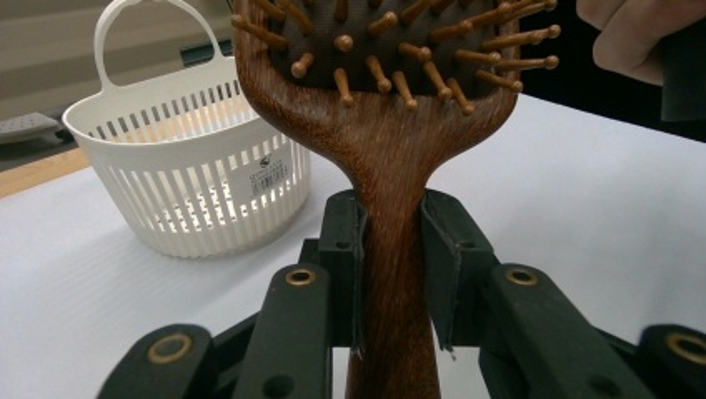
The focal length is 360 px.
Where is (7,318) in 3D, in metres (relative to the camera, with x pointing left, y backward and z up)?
(0.217, -0.226, -0.075)

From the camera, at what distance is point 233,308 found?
23.1cm

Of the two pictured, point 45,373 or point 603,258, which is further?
point 603,258

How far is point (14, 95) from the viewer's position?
1075mm

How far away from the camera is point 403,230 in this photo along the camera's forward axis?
8.5 centimetres

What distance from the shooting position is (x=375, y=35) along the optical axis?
82 mm

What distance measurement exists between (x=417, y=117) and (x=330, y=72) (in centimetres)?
2.3

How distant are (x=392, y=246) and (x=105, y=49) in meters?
1.45

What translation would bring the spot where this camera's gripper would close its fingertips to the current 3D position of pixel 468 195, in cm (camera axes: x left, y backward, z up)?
(-9.3, -20.8, 1.1)

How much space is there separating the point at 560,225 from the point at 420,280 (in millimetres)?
255

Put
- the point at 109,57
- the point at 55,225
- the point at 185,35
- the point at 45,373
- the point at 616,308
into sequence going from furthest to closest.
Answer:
the point at 185,35, the point at 109,57, the point at 55,225, the point at 616,308, the point at 45,373

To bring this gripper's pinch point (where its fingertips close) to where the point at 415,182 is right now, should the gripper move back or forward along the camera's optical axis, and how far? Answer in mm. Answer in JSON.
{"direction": "back", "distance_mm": 27}

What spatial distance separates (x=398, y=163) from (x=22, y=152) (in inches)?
77.29

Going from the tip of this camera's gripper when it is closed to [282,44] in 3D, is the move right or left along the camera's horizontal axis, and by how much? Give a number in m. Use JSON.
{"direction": "left", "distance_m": 0.026}

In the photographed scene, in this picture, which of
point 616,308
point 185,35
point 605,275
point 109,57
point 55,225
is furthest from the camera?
point 185,35

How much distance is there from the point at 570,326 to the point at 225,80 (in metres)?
0.32

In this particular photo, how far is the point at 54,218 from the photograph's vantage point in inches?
11.75

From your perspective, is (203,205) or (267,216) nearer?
(203,205)

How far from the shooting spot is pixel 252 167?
0.23 meters

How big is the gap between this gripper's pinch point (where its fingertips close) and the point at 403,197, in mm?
29

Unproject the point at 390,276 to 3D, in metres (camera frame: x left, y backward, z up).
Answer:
(-0.008, -0.083, -0.018)

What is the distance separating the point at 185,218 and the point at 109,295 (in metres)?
0.07

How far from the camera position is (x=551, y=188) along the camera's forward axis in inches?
12.91

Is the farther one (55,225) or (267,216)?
(55,225)

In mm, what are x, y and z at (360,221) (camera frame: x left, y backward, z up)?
(-2, -83, -5)

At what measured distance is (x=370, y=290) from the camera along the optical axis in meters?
0.08

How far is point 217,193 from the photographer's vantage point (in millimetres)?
228
